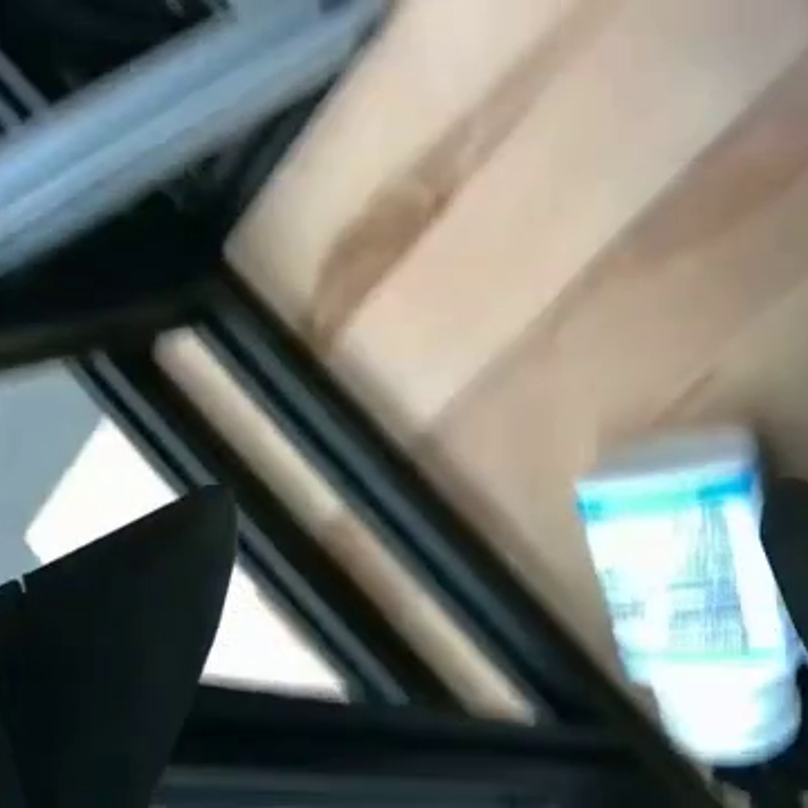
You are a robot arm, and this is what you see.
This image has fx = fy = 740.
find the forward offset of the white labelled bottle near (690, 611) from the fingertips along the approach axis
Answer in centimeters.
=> About 7.4 cm, forward only.
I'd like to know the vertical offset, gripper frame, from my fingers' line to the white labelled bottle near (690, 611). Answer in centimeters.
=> Should be 7.0 cm down.
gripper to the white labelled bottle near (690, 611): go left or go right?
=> Right!
